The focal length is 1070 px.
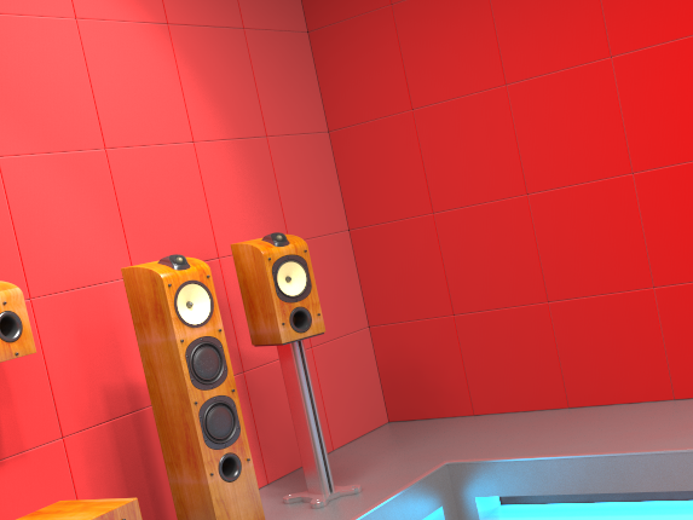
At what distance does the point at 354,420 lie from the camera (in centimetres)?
521

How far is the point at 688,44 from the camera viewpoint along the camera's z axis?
14.3 ft

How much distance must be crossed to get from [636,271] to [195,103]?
2.03 m

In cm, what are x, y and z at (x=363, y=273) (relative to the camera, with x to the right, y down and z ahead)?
(9, 7, 540)

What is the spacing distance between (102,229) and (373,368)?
181cm

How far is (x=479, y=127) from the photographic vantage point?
493 centimetres

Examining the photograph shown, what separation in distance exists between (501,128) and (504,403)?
1.29 meters

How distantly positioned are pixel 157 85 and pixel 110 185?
538 mm

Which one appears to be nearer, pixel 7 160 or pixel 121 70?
pixel 7 160

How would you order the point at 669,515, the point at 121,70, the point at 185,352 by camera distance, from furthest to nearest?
the point at 121,70 > the point at 669,515 > the point at 185,352

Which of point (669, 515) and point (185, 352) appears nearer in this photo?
point (185, 352)

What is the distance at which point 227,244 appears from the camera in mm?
4656

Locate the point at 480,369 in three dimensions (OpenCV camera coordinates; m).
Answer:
(0.64, 0.53, 5.10)

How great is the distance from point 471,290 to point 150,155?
1649mm

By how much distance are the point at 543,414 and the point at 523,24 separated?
1751 millimetres

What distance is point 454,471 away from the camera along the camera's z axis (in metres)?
4.32

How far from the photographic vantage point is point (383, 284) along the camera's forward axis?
534cm

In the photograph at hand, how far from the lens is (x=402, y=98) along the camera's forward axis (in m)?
5.14

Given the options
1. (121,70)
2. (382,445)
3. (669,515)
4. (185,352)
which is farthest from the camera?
(382,445)

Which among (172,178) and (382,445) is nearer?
(172,178)

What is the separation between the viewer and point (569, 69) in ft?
15.3

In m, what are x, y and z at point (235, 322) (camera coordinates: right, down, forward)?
(-0.48, 0.27, 4.62)

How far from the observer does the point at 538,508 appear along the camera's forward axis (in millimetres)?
4287
